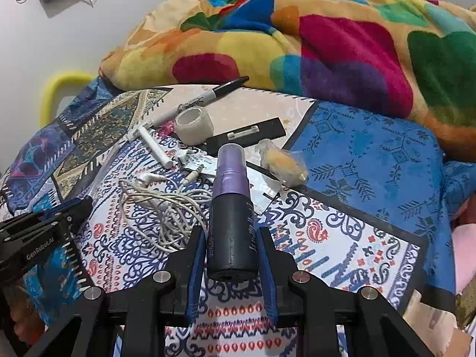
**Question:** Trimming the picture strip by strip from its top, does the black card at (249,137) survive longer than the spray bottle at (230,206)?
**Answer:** no

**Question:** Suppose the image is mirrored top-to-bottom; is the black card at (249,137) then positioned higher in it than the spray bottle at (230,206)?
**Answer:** no

